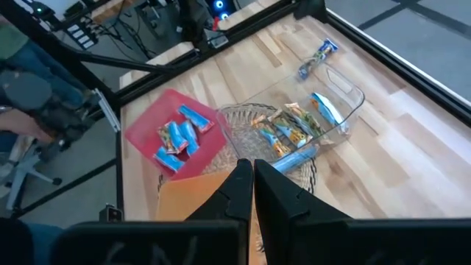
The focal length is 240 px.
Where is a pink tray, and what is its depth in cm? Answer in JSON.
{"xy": [160, 113], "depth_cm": 69.9}
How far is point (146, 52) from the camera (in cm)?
184.6
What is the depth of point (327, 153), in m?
0.491
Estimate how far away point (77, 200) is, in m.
1.835
